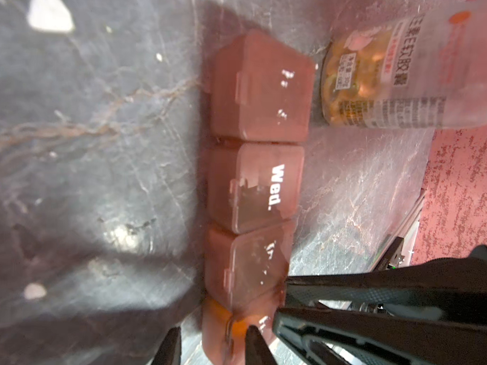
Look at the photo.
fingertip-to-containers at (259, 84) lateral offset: 1.5 centimetres to the right
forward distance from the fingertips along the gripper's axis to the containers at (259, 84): 2.0 centimetres
